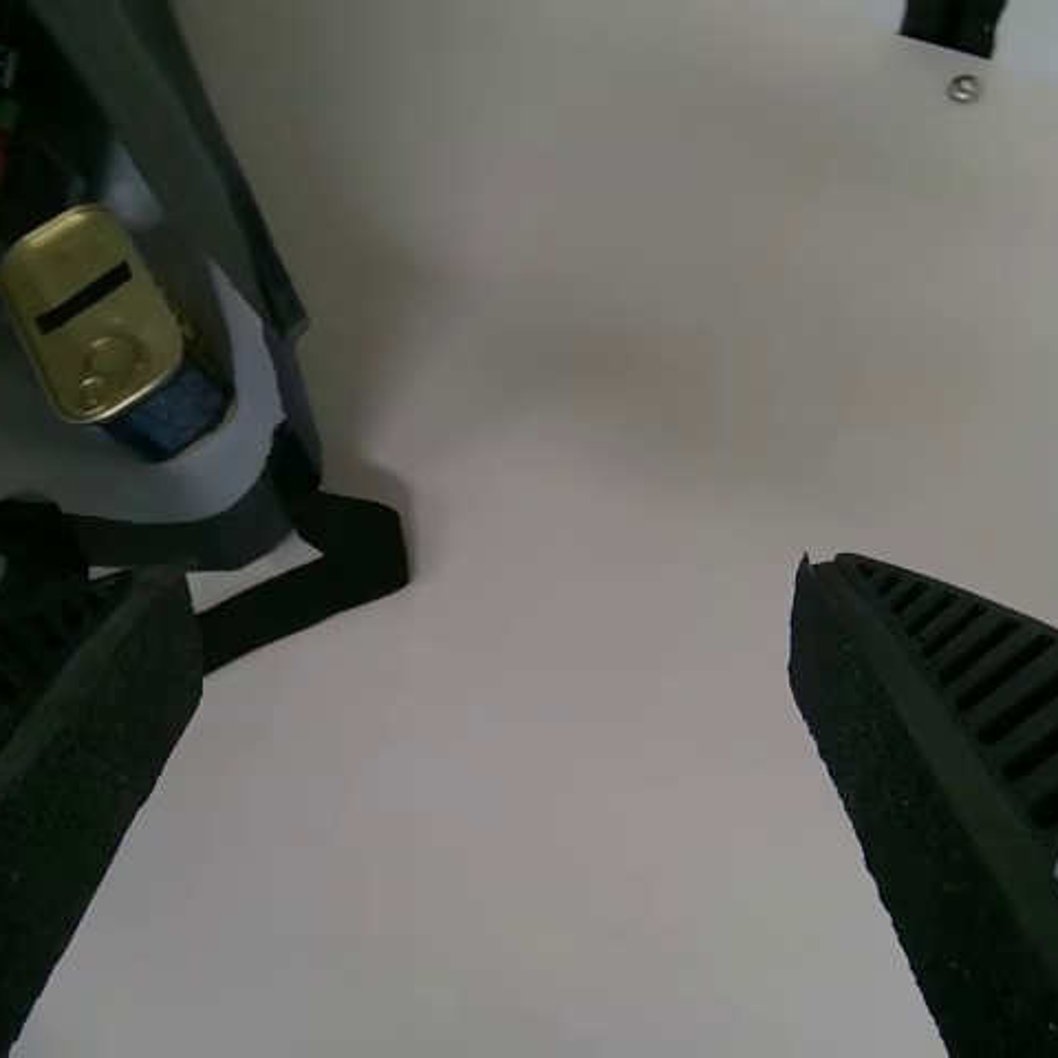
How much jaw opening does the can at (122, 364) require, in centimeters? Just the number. 5.8
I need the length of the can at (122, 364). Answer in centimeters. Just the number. 10.8
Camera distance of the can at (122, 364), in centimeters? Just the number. 32.7
